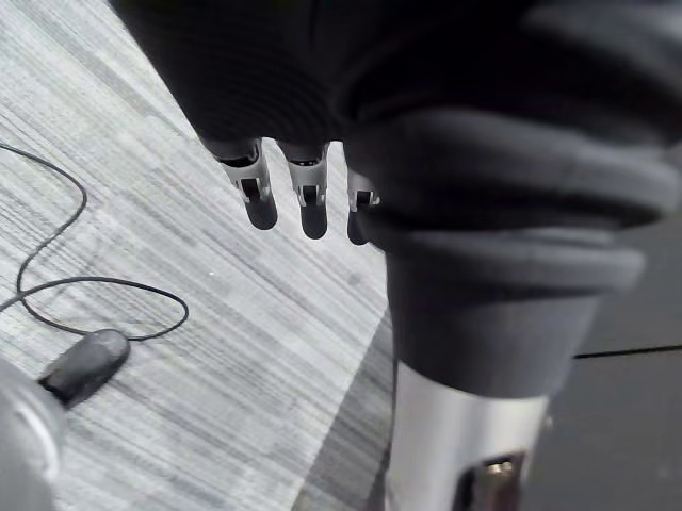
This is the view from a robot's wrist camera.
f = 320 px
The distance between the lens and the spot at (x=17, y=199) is 46.6 cm.
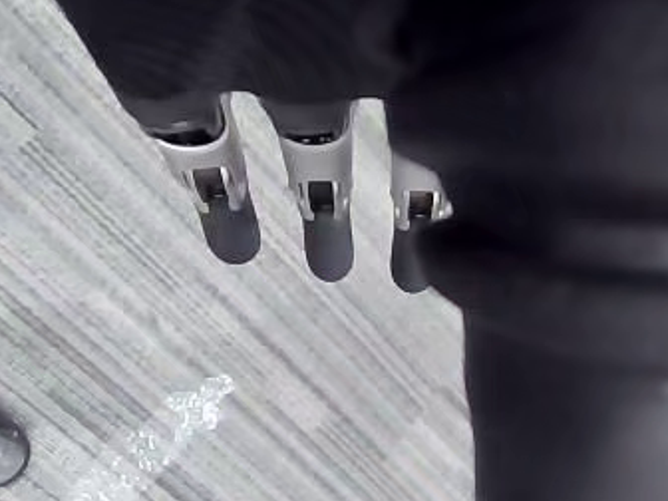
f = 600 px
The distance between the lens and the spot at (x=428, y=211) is 15.2 cm.
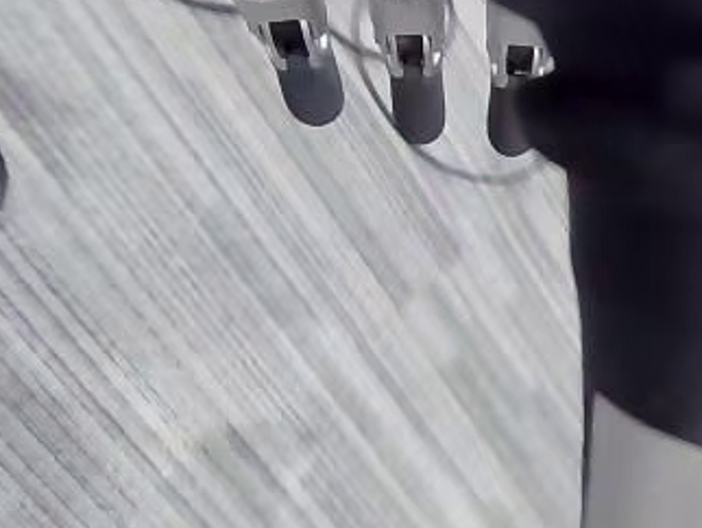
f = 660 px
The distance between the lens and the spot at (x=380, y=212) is 68.9 cm.
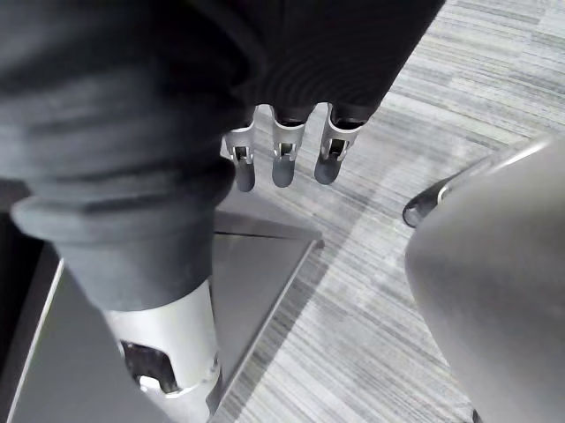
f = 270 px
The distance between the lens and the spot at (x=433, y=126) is 54.2 cm.
